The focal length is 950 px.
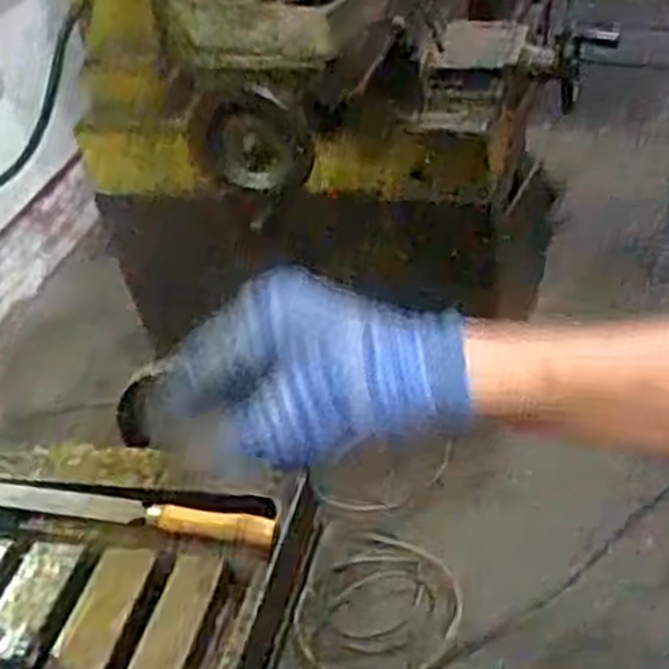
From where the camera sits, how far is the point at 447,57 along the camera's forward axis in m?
1.65

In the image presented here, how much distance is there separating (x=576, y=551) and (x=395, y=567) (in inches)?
11.99

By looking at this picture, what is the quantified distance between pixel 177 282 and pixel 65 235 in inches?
27.28

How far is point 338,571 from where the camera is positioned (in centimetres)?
152.1

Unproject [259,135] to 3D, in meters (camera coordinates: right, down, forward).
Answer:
(-0.090, -0.252, 1.248)

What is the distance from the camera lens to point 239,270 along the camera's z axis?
83.41 inches

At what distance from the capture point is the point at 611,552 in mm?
1531

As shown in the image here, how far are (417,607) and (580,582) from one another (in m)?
0.28

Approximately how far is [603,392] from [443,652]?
1199mm

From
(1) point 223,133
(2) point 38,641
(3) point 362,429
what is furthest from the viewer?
(1) point 223,133

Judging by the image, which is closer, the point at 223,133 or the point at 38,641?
the point at 38,641

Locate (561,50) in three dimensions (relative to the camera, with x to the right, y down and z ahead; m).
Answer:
(0.407, -0.504, 1.695)

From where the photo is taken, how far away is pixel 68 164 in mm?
2578

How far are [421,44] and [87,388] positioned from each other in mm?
1285

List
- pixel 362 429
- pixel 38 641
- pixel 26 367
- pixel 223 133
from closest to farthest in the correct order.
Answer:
pixel 362 429 < pixel 38 641 < pixel 223 133 < pixel 26 367

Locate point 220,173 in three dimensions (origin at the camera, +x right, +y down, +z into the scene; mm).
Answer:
(-144, -208, 1281)

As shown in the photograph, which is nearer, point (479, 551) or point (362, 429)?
point (362, 429)

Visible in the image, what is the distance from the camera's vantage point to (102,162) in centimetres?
186.2

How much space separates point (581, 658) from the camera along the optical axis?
4.852 ft

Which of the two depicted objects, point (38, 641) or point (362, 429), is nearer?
point (362, 429)

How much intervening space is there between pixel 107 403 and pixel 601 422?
2.08m

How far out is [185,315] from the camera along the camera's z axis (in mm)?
2194

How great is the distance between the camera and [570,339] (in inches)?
16.64
